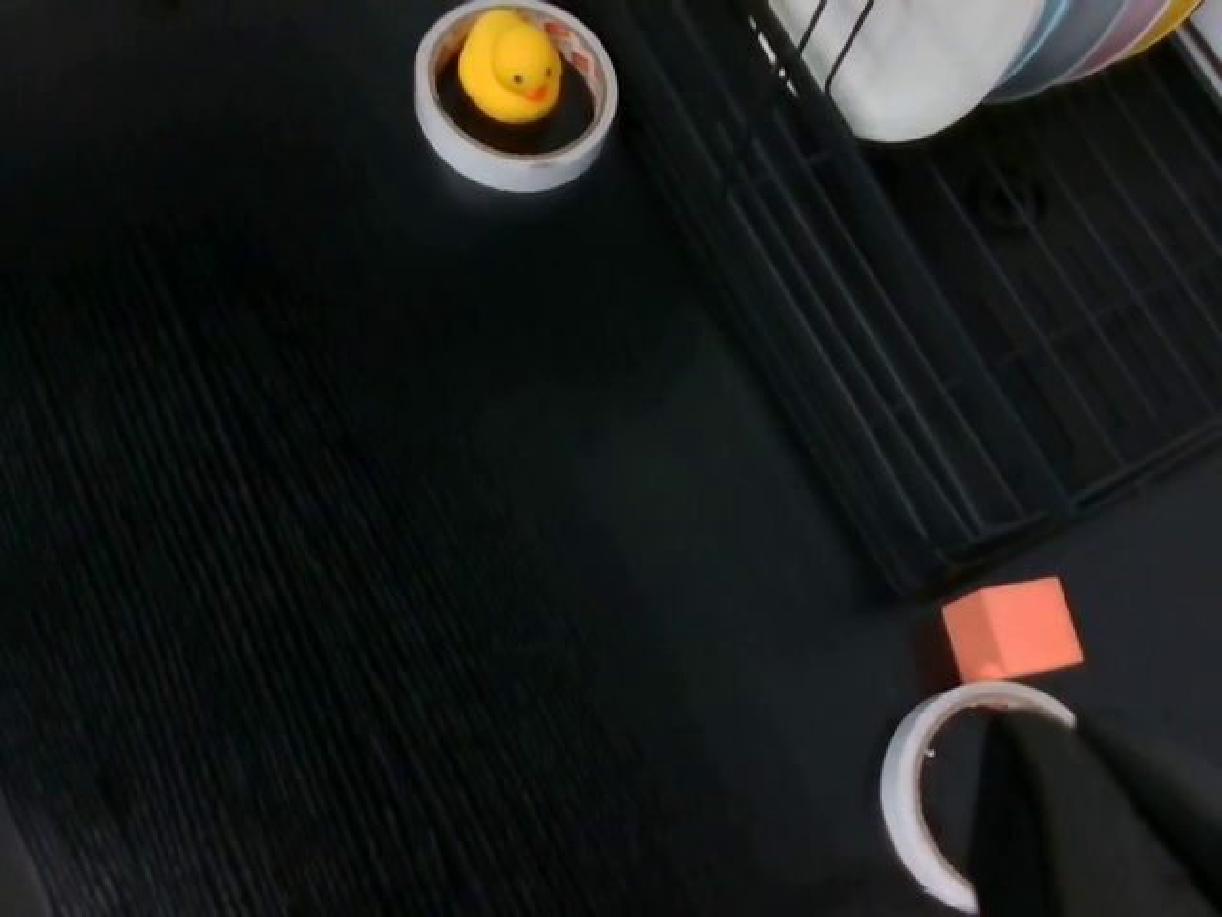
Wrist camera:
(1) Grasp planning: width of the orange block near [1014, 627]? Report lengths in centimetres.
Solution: approx. 5.3 cm
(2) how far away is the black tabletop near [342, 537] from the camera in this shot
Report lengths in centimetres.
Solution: approx. 47.8 cm
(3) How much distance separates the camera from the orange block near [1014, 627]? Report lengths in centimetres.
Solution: approx. 48.6 cm
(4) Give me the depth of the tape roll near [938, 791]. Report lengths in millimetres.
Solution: approx. 494 mm
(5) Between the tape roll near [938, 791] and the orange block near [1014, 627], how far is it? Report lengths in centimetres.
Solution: approx. 7.7 cm
